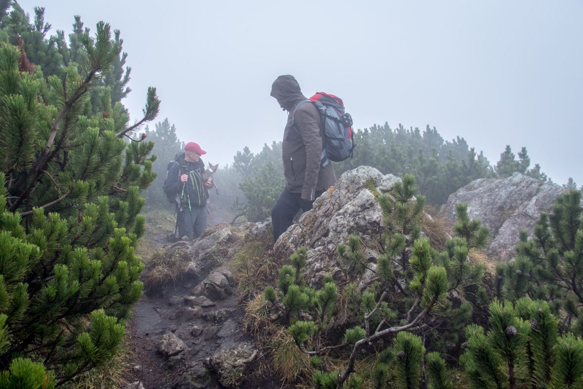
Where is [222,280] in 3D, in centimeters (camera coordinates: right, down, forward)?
(-127, 160, 454)

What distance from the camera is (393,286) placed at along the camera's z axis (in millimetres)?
2738

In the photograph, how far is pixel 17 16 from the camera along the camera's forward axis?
480 cm

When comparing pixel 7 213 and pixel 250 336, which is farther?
pixel 250 336

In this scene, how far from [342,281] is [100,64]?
3.40m

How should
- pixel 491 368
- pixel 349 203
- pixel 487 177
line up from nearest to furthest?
pixel 491 368
pixel 349 203
pixel 487 177

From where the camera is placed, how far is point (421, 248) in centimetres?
166

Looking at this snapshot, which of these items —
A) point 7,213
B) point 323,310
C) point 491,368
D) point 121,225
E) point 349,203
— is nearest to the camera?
point 491,368

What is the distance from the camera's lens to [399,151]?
29.1 ft

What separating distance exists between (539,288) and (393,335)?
1691 millimetres

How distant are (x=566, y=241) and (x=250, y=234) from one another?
502 centimetres

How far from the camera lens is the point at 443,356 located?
239 centimetres

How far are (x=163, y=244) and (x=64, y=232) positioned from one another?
7.45m

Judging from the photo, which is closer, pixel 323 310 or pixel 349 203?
pixel 323 310

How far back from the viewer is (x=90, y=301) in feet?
5.74

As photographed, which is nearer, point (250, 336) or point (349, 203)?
point (250, 336)

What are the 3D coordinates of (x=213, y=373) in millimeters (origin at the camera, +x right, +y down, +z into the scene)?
(-837, 1935, 2648)

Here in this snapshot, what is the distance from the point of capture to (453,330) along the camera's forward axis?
2.44m

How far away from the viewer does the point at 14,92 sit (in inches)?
67.9

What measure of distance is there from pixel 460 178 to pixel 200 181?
8617 millimetres

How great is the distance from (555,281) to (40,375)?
14.5ft

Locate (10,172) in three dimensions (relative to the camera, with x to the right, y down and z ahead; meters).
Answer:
(-2.17, -0.17, 1.90)

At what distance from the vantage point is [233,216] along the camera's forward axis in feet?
45.4
